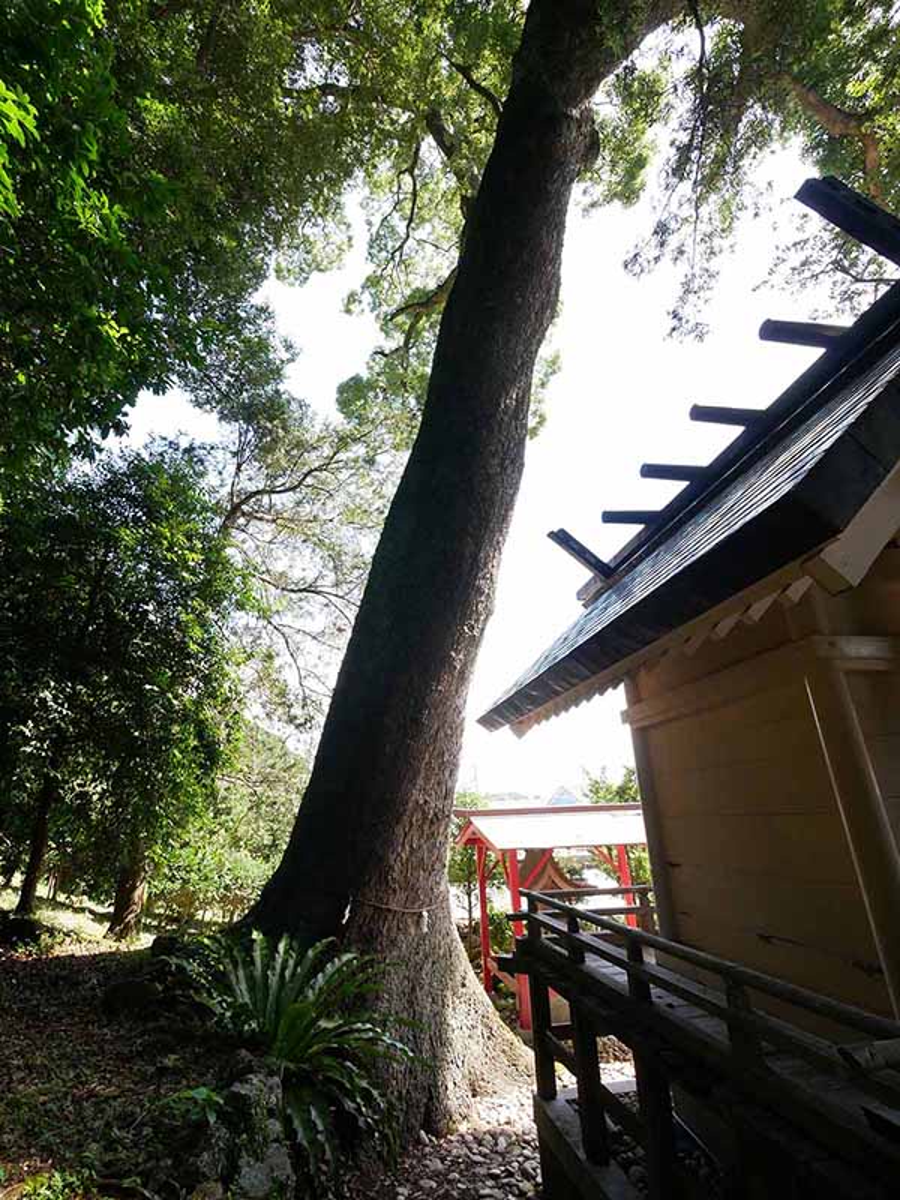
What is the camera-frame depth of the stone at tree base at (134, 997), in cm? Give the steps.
Edge pixels: (102, 1000), (160, 1000)
True span across the view ≈ 37.6 cm
Span in the image = 160 - 102 = 58 px
Focal length ≈ 560 px
Depth = focal length × true span / span in the image = 560 × 37.6 / 58 = 363.0 cm
